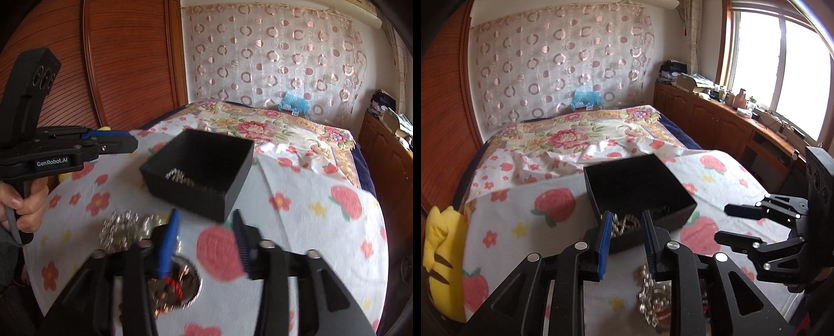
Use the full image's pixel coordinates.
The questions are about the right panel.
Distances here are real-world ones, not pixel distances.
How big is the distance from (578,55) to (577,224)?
196.2 centimetres

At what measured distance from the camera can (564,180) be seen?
0.29 meters

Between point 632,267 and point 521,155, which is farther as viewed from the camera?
point 521,155

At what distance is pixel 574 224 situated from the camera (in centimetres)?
22.6

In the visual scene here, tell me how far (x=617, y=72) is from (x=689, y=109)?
100.7 cm

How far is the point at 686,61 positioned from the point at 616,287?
7.916ft

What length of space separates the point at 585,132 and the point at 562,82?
107.6 centimetres

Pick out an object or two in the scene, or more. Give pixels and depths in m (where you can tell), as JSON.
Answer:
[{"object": "bed", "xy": [718, 181], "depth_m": 0.327}, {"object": "pearl strand", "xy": [624, 225]}, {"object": "black box", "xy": [635, 181], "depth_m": 0.294}, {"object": "yellow plush", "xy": [442, 258]}]

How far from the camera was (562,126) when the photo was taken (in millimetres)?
1100

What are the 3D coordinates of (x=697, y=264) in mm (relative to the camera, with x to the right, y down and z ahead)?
(35, 44, 64)

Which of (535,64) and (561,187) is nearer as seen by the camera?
(561,187)

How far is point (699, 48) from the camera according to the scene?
144.3 centimetres

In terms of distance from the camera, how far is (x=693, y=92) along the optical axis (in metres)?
1.45

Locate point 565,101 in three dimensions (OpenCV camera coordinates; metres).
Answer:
(-0.770, -0.931, 1.721)

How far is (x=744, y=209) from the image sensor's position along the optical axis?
0.511 ft

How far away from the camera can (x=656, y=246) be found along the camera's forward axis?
0.255ft

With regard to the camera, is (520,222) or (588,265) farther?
(520,222)

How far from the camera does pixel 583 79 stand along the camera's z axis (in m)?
1.65
